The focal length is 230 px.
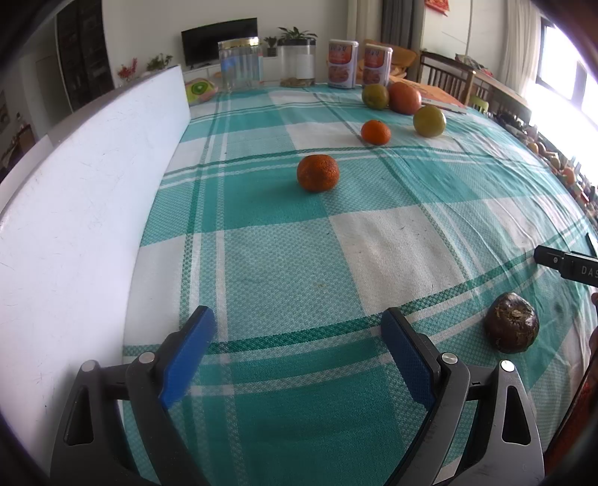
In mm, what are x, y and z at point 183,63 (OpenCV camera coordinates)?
(-1265, -2065, 1736)

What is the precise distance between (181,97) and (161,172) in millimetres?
149

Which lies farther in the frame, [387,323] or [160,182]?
[160,182]

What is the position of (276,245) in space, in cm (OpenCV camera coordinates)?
(-1.2, -0.2, 14.3)

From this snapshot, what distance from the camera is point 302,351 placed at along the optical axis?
10.4cm

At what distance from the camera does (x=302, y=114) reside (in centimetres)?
28.9

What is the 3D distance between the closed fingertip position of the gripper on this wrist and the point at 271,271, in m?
0.03

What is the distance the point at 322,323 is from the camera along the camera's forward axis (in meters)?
0.11

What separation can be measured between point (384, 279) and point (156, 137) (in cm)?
23.3

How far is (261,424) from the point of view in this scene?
0.08 m

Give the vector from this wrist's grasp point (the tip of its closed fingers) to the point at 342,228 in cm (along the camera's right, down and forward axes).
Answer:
(3.1, -4.7, 2.1)

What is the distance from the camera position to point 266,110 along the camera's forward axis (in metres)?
0.30

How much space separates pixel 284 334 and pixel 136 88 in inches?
8.55

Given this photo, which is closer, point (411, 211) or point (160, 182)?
point (411, 211)

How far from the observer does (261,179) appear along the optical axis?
0.19m

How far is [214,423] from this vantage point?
79mm

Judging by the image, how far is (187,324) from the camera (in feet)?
0.30

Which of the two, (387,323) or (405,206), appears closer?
(387,323)

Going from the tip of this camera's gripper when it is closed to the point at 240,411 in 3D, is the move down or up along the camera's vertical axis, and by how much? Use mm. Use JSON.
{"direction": "down", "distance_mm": 40}

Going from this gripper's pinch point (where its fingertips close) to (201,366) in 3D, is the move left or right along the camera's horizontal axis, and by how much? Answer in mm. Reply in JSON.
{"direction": "left", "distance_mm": 47}

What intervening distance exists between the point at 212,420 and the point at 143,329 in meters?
0.06

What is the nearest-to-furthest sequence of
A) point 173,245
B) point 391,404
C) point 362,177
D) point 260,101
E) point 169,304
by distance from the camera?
1. point 391,404
2. point 169,304
3. point 173,245
4. point 362,177
5. point 260,101

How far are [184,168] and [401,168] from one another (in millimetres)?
217

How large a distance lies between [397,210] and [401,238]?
1.16 inches

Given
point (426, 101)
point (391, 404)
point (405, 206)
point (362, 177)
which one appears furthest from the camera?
point (426, 101)

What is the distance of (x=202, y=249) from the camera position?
0.463 feet

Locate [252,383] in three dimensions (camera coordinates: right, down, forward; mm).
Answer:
(-20, 63, 94)
